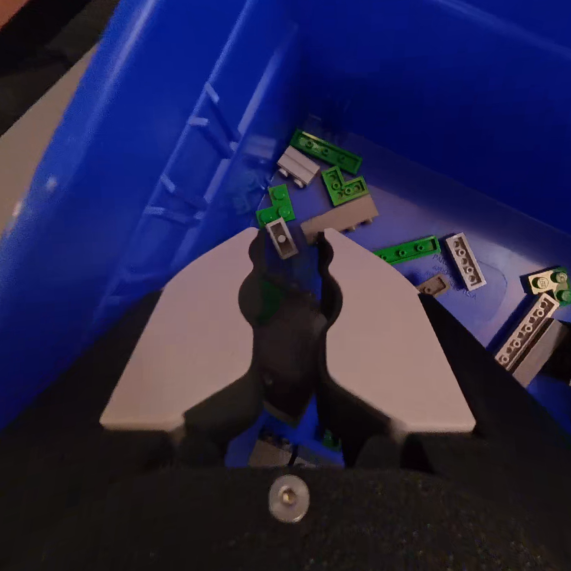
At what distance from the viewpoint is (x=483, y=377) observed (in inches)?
2.87

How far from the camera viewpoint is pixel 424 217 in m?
0.149

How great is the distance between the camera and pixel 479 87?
92 mm

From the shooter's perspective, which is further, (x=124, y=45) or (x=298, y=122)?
(x=298, y=122)

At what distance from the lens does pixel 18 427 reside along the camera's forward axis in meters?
0.064

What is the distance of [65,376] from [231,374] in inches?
1.29

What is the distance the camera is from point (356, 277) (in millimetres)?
100

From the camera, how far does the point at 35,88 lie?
179 millimetres

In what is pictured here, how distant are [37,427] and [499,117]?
0.136 meters

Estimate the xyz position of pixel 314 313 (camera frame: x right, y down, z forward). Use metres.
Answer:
(0.013, 0.011, 0.148)

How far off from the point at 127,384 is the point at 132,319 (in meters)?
0.019

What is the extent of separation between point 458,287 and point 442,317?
2.93 inches

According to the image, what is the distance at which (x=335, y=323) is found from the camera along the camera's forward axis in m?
0.085

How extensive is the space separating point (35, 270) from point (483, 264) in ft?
0.515

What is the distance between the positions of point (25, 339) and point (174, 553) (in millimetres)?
47

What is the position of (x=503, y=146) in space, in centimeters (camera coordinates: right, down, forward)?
(7.3, -4.7, 11.1)

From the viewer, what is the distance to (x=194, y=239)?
108 mm

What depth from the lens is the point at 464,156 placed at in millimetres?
127

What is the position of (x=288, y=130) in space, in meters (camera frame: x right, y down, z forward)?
(0.001, -0.066, 0.141)
